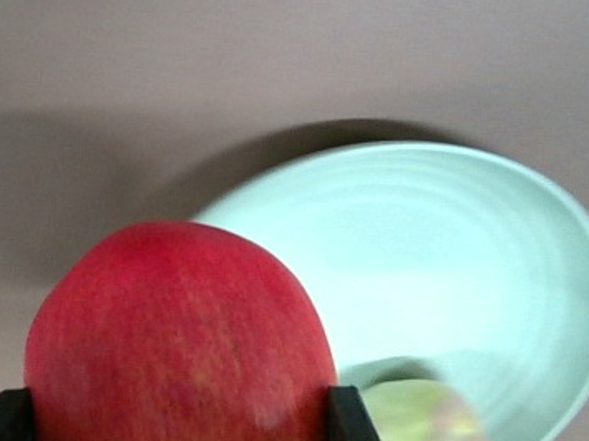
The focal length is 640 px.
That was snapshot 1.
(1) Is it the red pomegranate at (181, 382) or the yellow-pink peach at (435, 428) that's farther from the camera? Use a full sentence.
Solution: Of the red pomegranate at (181, 382) and the yellow-pink peach at (435, 428), the one farther from the camera is the yellow-pink peach.
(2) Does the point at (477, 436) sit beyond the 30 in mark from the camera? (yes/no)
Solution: no
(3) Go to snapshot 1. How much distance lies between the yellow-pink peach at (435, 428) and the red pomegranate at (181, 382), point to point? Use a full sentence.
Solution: As the crow flies, the yellow-pink peach at (435, 428) to the red pomegranate at (181, 382) is 7.4 in.
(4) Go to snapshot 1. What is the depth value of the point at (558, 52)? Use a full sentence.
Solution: Relative to the camera, the point at (558, 52) sits at a depth of 10.0 in.
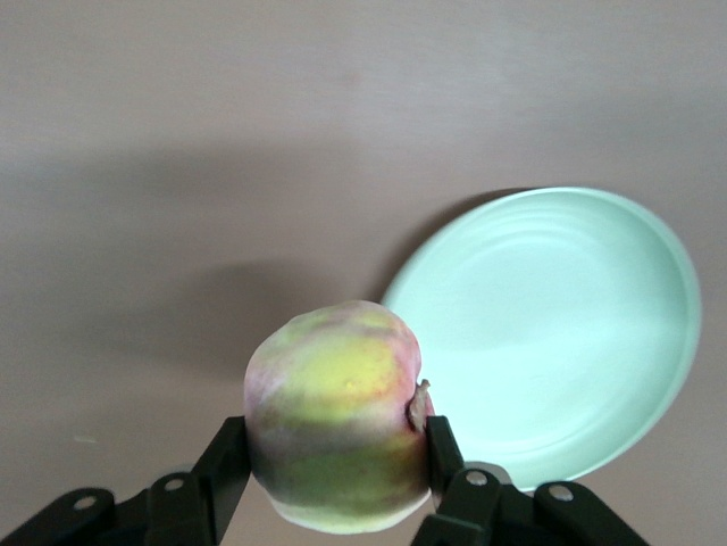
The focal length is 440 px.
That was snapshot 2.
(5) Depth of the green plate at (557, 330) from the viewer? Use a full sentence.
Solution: The camera sees the green plate at (557, 330) at a depth of 11.9 in.
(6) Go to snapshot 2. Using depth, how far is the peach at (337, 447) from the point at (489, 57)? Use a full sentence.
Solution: Going straight from the peach at (337, 447) to the point at (489, 57) covers 8.9 in.
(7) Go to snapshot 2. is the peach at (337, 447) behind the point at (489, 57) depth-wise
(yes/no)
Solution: no
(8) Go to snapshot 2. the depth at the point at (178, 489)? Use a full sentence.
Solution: The distance between the camera and the point at (178, 489) comes out to 4.3 in.
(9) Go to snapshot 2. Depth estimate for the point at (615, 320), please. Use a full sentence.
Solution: The distance from the camera to the point at (615, 320) is 11.9 in.
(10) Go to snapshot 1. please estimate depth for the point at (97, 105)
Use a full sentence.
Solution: The point at (97, 105) is at a depth of 9.1 in.
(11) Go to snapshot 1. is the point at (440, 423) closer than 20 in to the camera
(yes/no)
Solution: yes
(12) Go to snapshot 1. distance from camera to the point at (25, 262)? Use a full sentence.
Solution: Relative to the camera, the point at (25, 262) sits at a depth of 10.3 in.
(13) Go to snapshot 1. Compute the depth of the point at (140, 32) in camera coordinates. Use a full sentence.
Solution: The distance between the camera and the point at (140, 32) comes out to 8.7 in.
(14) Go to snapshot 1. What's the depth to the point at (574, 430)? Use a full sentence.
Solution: The distance between the lens and the point at (574, 430) is 14.8 in.
